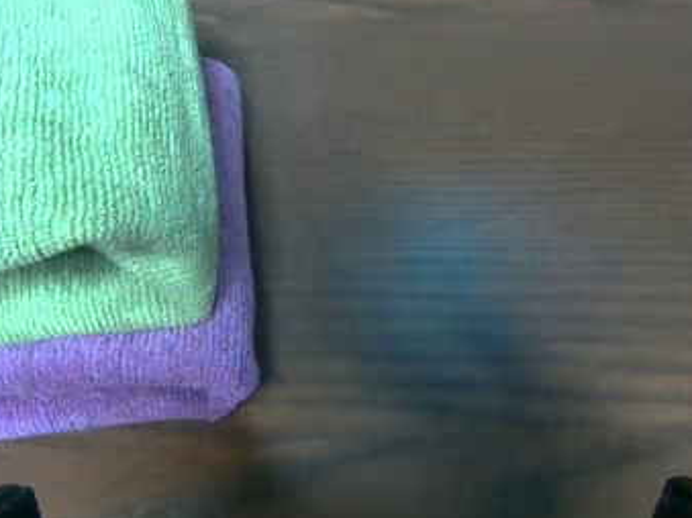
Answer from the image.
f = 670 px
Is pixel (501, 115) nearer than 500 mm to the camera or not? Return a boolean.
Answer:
true
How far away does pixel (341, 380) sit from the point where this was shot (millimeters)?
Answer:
194
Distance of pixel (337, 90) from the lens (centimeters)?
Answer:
25.8
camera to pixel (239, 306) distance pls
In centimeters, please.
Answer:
17.6
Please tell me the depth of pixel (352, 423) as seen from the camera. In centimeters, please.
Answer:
18.7
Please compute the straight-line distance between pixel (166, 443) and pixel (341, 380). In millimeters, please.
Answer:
53
